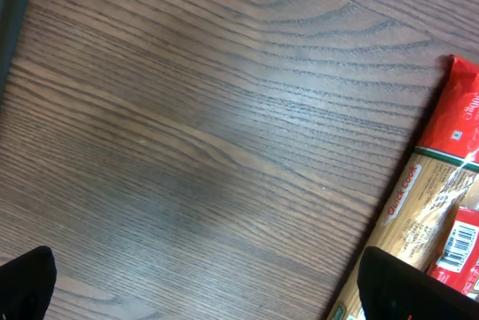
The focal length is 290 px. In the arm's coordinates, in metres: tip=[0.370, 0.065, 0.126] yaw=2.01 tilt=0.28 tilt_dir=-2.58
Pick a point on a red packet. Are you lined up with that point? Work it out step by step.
Red packet: pixel (456, 268)
Going straight down, the gripper lands at: (207, 174)
Offset right in the image ≈ 0.166 m
Offset up in the image ≈ -0.051 m
Image right, in the arm's axes = (cos(yaw), sin(yaw)) = (cos(2.01), sin(2.01)) = (-0.425, 0.905)
Image up, in the arm's axes = (-sin(yaw), cos(yaw)) = (-0.905, -0.425)
Move = offset right × image right + offset up × image up = 0.166 × (-0.425, 0.905) + (-0.051) × (-0.905, -0.425) = (-0.024, 0.172) m
Goal = tip + move = (0.370, 0.065) + (-0.024, 0.172) = (0.346, 0.237) m
Length of the move = √((-0.024)² + 0.172²) = 0.174 m
Lined up (within 0.02 m)? 0.174 ≥ 0.02, so no
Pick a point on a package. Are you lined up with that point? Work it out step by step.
Package: pixel (444, 164)
Going straight down, the gripper lands at: (207, 174)
Offset right in the image ≈ 0.164 m
Offset up in the image ≈ 0.015 m
Image right, in the arm's axes = (cos(yaw), sin(yaw)) = (cos(2.01), sin(2.01)) = (-0.425, 0.905)
Image up, in the arm's axes = (-sin(yaw), cos(yaw)) = (-0.905, -0.425)
Move = offset right × image right + offset up × image up = 0.164 × (-0.425, 0.905) + 0.015 × (-0.905, -0.425) = (-0.083, 0.142) m
Goal = tip + move = (0.370, 0.065) + (-0.083, 0.142) = (0.287, 0.207) m
Length of the move = √((-0.083)² + 0.142²) = 0.164 m
Lined up (within 0.02 m)? 0.164 ≥ 0.02, so no
